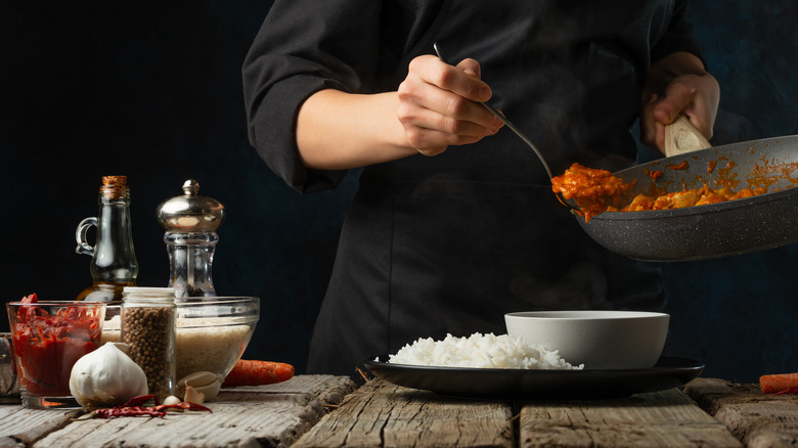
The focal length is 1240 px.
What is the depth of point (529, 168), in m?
1.414
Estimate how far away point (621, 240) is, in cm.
117.6
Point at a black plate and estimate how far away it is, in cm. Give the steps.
Pixel: (540, 381)
Endpoints: (365, 365), (694, 377)
Size in pixels = sqrt((694 - 365)^2 + (377 - 365)^2) = 329 px
Actual size ≈ 26.2 cm
Distance from the camera = focal length * actual size / size in pixels = 1240 * 26.2 / 329 = 98.7 cm
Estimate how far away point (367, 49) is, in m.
1.402
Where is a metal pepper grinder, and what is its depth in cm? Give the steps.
Pixel: (190, 239)
Endpoints: (189, 179), (191, 296)
Size in pixels = sqrt((191 - 189)^2 + (296 - 179)^2) = 117 px
Actual size ≈ 11.0 cm
Distance from the camera = focal length * actual size / size in pixels = 1240 * 11.0 / 117 = 116.6 cm
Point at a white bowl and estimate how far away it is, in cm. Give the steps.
Pixel: (594, 337)
Endpoints: (506, 326), (664, 343)
Size in pixels = sqrt((664 - 506)^2 + (343 - 326)^2) = 159 px
Actual size ≈ 13.3 cm
Distance from the camera = focal length * actual size / size in pixels = 1240 * 13.3 / 159 = 103.7 cm
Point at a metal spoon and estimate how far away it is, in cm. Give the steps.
Pixel: (515, 130)
Endpoints: (435, 42), (578, 208)
Size in pixels = sqrt((578 - 435)^2 + (208 - 42)^2) = 219 px
Actual size ≈ 19.3 cm
Distance from the camera = focal length * actual size / size in pixels = 1240 * 19.3 / 219 = 109.3 cm
